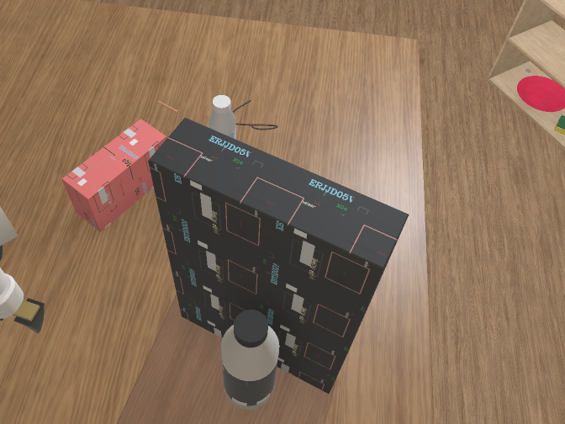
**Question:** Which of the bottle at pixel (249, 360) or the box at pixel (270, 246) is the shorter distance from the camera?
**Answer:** the box

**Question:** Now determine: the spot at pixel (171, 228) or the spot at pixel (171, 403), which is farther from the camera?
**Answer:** the spot at pixel (171, 403)

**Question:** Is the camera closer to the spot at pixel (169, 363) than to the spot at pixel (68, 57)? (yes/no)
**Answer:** yes

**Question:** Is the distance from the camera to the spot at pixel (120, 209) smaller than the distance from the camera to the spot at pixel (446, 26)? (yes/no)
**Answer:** yes

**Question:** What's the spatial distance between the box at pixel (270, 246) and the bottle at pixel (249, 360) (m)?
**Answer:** 0.128 meters

